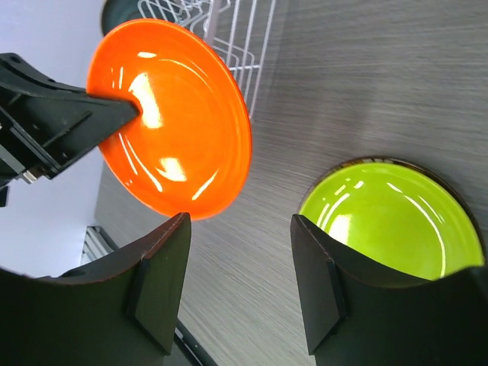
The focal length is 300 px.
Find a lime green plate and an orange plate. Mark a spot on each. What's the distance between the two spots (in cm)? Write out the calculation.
Lime green plate: pixel (383, 209), depth ~ 25.0 cm
Orange plate: pixel (180, 156), depth ~ 24.0 cm
Difference in the image plane ~ 17.5 cm
Depth difference = 25.0 - 24.0 = 1.0 cm
Distance = sqrt(difference in the image plane**2 + depth difference**2) = sqrt(17.5**2 + 1.0**2) = 17.5 cm
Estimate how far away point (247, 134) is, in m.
0.187
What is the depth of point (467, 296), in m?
0.035
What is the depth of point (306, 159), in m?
0.323
